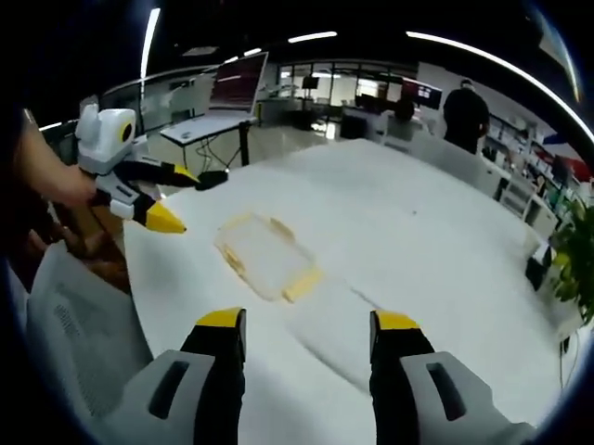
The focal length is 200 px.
what's the real distance the spot at pixel 384,197 to the spot at pixel 323,72
I need it in centimeters. Just the number. -> 594.7
Estimate the distance from the camera to the spot at pixel 359,153. I need it in centimeters. Just the number. -> 79.5
Of the spot at pixel 323,72 and the spot at pixel 163,277, which has the smaller depth? -> spot at pixel 163,277
Of the spot at pixel 247,234 and the spot at pixel 411,97, which sits deeper in the scene? -> spot at pixel 411,97
Along the viewing direction, how far away is the spot at pixel 406,242 (centimeters)? Just the number. -> 35.6
